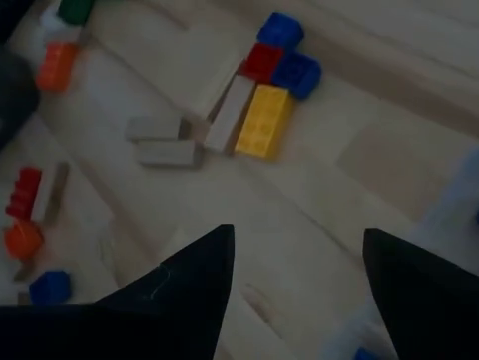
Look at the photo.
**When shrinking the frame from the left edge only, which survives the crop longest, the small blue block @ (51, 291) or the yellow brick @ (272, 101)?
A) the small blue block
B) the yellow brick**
B

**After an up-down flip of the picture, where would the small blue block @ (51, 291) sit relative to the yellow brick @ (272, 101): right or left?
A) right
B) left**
B

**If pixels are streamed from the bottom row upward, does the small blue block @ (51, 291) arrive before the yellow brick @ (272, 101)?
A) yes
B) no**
A

